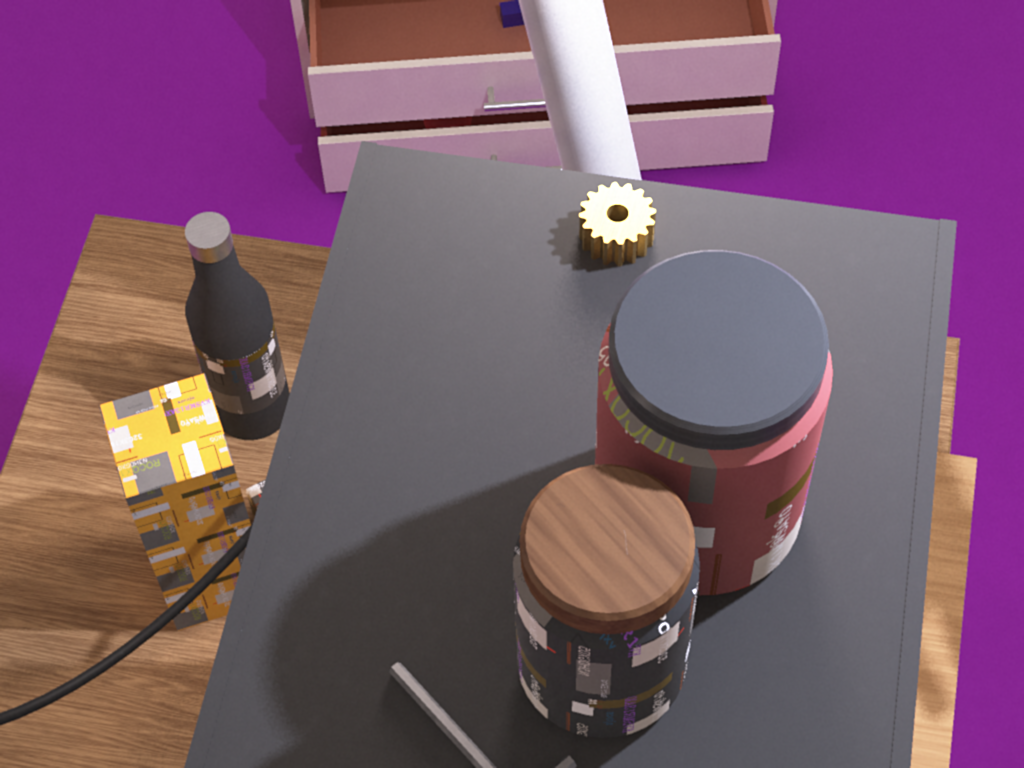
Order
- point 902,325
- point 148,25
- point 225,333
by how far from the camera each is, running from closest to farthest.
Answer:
1. point 902,325
2. point 225,333
3. point 148,25

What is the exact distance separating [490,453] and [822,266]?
0.566 feet

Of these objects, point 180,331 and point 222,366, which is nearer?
point 222,366

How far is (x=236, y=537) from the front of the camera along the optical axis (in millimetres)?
1345

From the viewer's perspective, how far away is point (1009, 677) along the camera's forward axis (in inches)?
89.96

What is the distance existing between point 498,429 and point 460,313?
0.200 ft

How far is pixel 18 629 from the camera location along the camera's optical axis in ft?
4.697

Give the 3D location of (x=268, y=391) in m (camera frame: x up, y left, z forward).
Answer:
(-0.006, 0.180, 1.465)

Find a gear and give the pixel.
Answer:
[617, 224]

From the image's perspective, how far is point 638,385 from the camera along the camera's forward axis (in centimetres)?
69.2

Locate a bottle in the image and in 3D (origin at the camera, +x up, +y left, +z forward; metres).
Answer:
(234, 334), at (0.035, 0.194, 1.389)

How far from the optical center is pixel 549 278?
2.864 feet

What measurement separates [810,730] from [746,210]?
0.247 metres

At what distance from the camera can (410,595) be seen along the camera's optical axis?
79.4 centimetres

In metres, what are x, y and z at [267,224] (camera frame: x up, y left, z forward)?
(0.212, 0.325, 2.642)

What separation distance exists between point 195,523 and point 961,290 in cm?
149.8

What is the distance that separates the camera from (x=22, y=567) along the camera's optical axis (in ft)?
4.782

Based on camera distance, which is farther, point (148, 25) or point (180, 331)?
point (148, 25)

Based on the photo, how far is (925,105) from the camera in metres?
2.725
